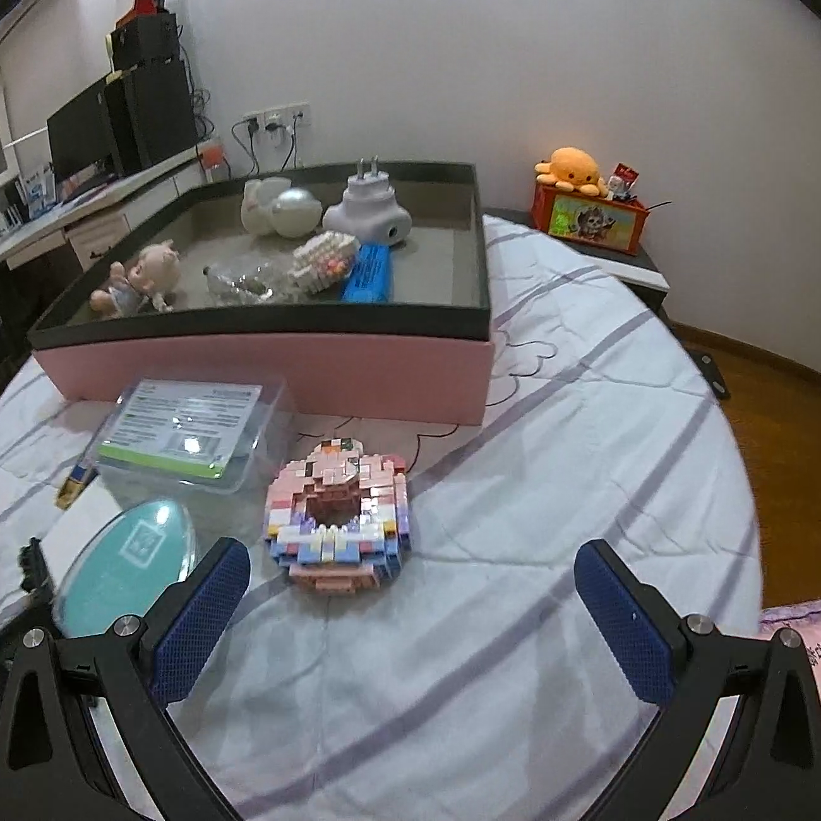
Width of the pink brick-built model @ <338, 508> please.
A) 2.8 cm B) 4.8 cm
B
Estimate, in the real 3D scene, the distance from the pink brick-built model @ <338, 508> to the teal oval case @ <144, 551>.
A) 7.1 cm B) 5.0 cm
A
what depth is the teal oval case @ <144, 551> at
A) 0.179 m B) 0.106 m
B
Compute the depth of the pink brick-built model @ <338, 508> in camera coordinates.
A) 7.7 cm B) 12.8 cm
B
